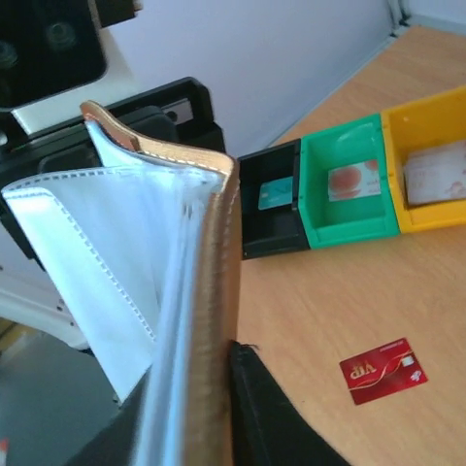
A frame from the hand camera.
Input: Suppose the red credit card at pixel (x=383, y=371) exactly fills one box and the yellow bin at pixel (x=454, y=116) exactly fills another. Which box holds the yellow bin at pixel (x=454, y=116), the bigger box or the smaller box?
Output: The bigger box.
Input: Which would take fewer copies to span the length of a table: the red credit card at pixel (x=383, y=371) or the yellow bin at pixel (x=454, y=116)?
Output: The yellow bin.
